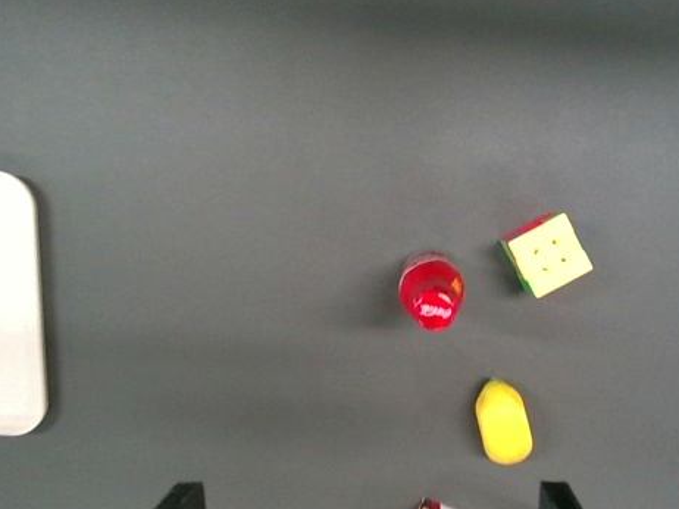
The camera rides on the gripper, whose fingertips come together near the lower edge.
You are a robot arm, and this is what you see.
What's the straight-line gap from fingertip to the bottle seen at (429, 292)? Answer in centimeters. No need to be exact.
about 30 cm

